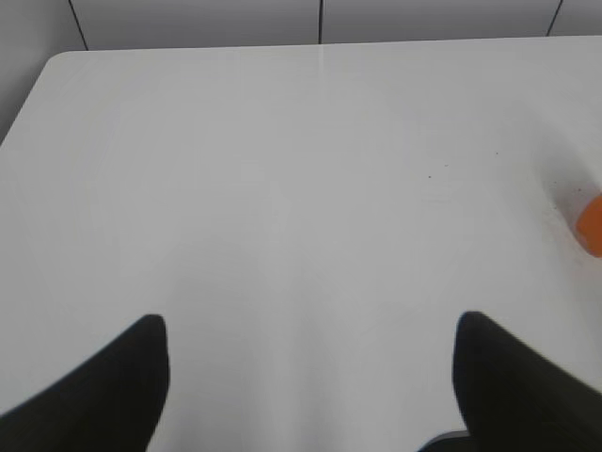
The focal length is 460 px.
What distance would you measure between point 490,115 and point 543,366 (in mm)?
547

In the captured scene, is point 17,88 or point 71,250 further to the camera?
point 17,88

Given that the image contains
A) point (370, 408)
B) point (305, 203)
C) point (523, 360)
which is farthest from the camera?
point (305, 203)

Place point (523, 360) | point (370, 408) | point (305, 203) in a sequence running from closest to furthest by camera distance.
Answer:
point (523, 360) → point (370, 408) → point (305, 203)

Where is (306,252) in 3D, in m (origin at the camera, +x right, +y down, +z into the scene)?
(0.005, 0.039, 0.428)

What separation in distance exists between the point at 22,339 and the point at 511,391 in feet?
1.29

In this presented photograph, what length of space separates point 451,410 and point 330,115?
0.37 meters

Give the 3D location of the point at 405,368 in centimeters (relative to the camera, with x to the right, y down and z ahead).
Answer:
(7.9, 11.9, 35.1)

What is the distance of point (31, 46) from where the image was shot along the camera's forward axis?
651 millimetres

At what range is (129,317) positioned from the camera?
38.3 centimetres

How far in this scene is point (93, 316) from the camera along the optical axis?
0.38m

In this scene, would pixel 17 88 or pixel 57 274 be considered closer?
pixel 57 274

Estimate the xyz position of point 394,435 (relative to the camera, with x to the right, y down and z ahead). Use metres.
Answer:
(0.064, 0.153, 0.318)

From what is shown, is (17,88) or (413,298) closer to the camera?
(413,298)

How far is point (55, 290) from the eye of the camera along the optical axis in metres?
0.40

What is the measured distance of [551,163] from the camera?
513 mm

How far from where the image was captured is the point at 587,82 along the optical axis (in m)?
0.63

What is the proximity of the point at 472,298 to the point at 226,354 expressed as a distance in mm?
208

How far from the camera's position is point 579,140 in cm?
54.1

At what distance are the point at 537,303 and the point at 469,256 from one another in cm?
6.6

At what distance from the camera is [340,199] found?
475 millimetres

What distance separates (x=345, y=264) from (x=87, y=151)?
329mm

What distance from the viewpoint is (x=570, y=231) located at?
0.44 m
